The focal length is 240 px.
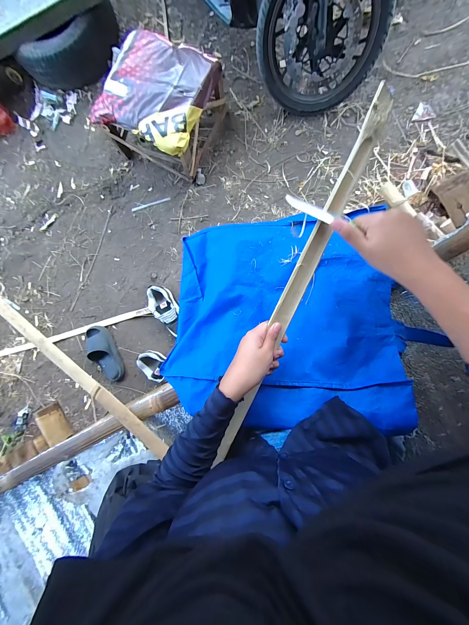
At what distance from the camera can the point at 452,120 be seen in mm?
1047

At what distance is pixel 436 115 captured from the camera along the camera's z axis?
41.91 inches

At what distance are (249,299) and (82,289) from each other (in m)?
1.122

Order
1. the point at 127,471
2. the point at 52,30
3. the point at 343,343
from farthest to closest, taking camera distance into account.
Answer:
the point at 52,30 > the point at 127,471 > the point at 343,343

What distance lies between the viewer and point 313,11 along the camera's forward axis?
0.834 meters

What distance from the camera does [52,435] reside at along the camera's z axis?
0.641 m

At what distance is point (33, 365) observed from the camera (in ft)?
4.101

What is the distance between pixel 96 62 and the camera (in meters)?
1.287

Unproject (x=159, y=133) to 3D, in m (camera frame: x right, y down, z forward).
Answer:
(-0.305, -0.729, 0.968)

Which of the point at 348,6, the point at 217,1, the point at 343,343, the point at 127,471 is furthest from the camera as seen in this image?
the point at 217,1

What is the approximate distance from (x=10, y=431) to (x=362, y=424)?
1.545 m

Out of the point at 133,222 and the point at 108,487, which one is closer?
the point at 108,487

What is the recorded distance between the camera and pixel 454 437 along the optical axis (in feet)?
1.669

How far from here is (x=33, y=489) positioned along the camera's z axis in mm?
663

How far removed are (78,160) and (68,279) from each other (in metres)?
0.679

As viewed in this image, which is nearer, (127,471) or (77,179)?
(127,471)

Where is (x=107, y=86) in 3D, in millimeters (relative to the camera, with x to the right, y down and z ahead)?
(-538, -957, 1004)

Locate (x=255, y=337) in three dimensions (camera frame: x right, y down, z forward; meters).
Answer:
(0.030, 0.036, 0.349)

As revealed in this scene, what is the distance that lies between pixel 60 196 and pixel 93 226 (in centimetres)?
27.3

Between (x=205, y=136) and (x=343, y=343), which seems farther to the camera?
(x=205, y=136)

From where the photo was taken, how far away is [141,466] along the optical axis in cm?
60.2

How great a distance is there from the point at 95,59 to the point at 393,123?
5.141 ft

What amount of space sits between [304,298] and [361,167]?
0.214 m
